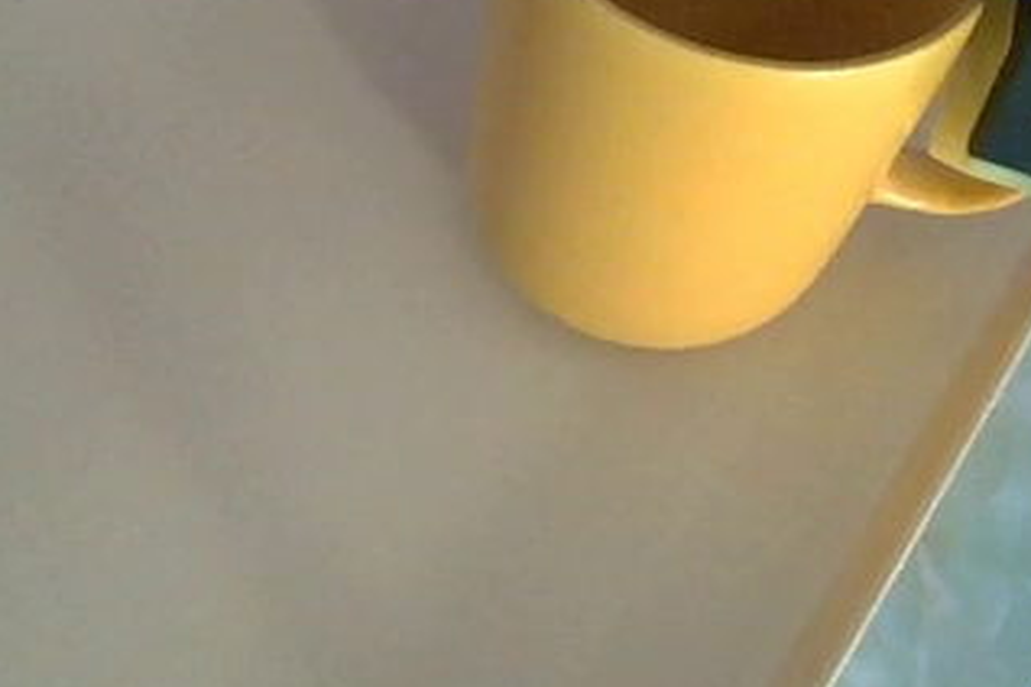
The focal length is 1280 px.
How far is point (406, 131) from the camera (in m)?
0.294
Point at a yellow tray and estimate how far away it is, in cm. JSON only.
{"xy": [63, 432], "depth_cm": 25.6}
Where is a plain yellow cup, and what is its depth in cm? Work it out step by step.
Pixel: (711, 160)
Opposite edges: (491, 17), (948, 76)
Span in the image = sqrt((948 - 491)^2 + (76 - 17)^2) = 461 px
True span: about 7.1 cm
Distance from the camera = focal length * true span / span in the image = 1280 * 7.1 / 461 = 19.7 cm
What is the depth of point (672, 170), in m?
0.200
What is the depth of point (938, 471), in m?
0.252
